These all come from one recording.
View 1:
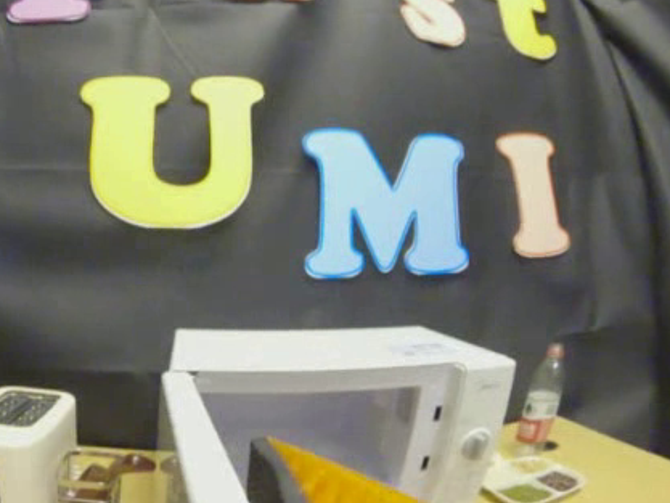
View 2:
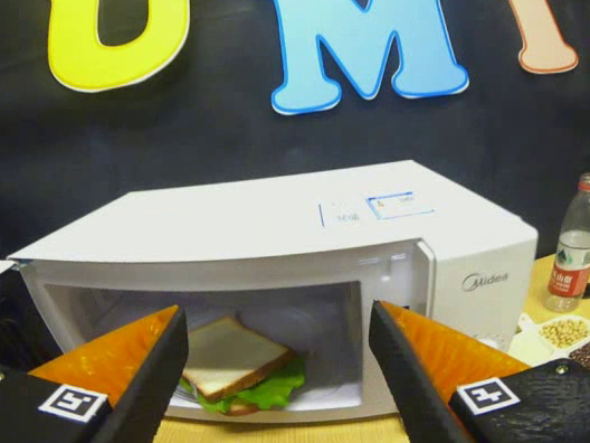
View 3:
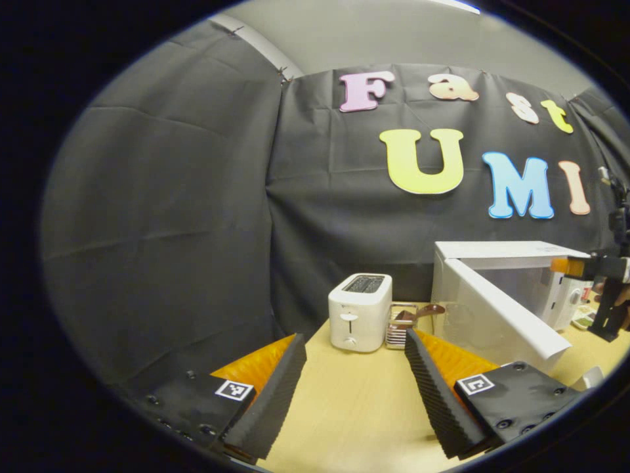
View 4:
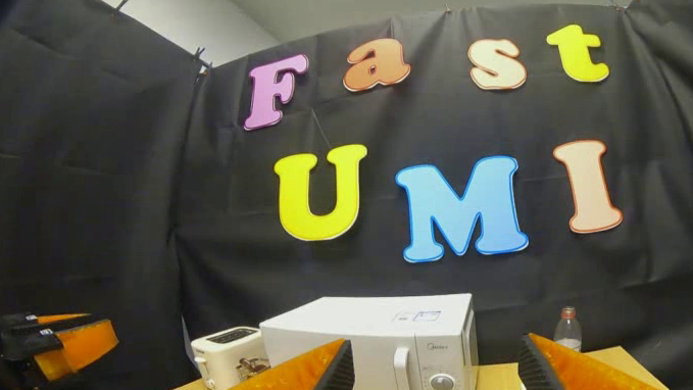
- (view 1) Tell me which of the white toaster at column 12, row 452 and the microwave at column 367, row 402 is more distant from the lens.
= microwave
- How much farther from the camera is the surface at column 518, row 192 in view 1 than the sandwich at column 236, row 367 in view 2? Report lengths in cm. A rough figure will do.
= 89
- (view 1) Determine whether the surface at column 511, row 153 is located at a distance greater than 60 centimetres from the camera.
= Yes.
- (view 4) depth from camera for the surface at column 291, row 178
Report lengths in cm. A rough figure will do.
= 105
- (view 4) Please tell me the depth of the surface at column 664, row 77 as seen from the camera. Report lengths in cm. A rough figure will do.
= 60
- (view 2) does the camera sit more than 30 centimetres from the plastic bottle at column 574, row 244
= Yes.
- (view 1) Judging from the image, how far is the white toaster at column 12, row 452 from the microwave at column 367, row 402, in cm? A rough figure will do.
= 48
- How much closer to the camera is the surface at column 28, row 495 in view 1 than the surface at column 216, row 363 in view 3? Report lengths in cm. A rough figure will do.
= 9
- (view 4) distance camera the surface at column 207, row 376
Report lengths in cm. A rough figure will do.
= 62
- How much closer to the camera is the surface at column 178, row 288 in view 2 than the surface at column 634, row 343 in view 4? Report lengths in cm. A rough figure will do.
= 31
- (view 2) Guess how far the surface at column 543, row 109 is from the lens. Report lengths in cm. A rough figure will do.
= 52
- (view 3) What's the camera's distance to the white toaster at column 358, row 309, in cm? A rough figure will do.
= 45
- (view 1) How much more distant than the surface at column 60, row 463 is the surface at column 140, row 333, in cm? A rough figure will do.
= 30
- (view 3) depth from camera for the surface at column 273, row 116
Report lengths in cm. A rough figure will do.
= 90
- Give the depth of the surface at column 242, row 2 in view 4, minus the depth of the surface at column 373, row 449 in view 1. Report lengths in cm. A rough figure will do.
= 148
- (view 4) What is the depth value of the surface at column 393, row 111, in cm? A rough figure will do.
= 99
